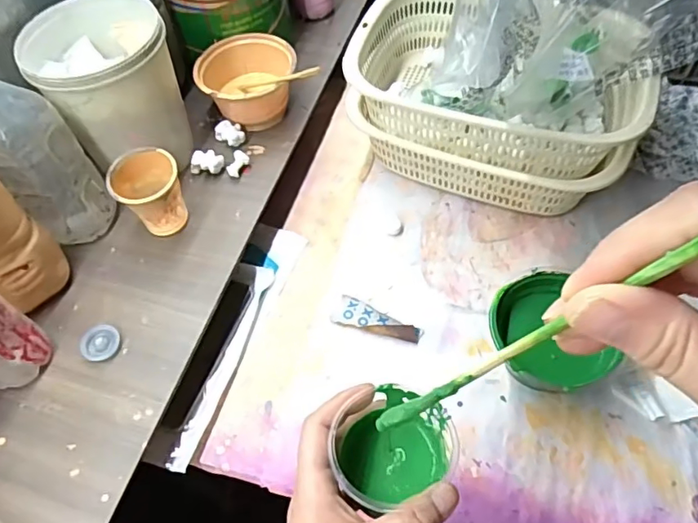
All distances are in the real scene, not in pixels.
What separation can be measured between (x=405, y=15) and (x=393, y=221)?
244mm

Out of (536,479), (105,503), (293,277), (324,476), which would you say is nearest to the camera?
(324,476)

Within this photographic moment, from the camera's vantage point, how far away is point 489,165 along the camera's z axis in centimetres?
57.3

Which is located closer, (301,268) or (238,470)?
(238,470)

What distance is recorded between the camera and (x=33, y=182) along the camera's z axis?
49.3 cm

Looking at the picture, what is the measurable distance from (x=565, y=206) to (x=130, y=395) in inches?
18.95

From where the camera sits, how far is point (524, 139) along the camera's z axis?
538mm

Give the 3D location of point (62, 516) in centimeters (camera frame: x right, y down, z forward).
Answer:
(-22.3, 19.8, 42.5)

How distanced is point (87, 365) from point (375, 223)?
33.0cm

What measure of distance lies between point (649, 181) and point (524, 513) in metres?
0.415

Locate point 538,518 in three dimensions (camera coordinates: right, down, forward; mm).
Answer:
(156, 212, 452)

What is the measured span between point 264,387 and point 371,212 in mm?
236

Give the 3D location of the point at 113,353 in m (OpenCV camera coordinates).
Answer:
(-0.215, 0.084, 0.499)

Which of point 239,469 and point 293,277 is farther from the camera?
point 293,277

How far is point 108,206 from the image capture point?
57.2 cm

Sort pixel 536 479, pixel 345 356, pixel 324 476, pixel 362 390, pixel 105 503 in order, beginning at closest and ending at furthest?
pixel 324 476 → pixel 362 390 → pixel 105 503 → pixel 536 479 → pixel 345 356

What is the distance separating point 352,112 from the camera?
61.4cm

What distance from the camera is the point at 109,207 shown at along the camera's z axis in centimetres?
57.2

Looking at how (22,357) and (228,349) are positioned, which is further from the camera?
(228,349)

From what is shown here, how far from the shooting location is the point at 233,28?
65.3 centimetres

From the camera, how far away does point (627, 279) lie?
0.141m

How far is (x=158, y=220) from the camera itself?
54.5 centimetres

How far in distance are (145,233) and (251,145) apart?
160 mm
